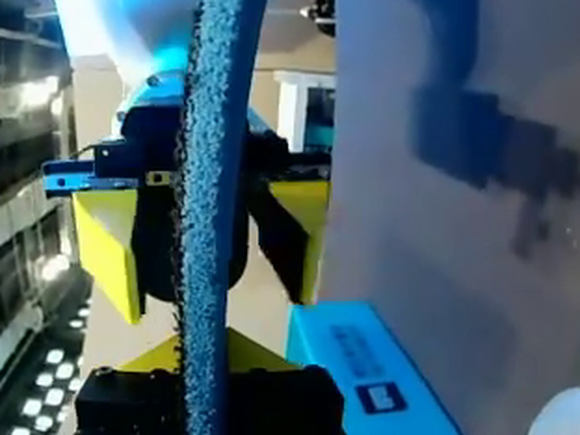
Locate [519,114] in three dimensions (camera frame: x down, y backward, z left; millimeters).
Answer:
(-88, -319, -223)

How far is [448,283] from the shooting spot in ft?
1.46

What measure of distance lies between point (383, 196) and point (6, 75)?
22.967ft

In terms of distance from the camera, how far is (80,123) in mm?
2024

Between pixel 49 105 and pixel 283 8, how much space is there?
6627 mm

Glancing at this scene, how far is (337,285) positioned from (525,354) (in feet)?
1.90

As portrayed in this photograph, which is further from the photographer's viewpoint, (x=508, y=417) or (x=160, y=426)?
(x=508, y=417)

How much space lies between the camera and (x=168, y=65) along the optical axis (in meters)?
0.30

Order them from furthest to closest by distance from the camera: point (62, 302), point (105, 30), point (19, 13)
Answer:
point (62, 302) > point (19, 13) > point (105, 30)

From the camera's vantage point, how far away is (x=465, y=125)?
1.347 feet

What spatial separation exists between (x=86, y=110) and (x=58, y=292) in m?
6.43

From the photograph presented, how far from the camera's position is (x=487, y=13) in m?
0.34

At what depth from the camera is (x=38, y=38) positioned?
5.63 metres

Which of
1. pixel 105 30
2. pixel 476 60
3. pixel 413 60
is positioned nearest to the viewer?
pixel 105 30

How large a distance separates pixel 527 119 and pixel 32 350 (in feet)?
26.35

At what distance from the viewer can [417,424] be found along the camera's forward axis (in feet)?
1.27

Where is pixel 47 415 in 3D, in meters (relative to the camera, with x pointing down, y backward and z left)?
(3.414, -4.974, 3.737)

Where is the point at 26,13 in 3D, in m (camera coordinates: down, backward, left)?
(-3.649, -5.187, 4.587)

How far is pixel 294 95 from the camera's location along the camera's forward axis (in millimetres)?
1640

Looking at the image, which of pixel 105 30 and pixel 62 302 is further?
pixel 62 302

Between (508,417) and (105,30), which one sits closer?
(105,30)

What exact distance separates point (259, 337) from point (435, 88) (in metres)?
2.33

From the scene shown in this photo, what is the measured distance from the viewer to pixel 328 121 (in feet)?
5.61
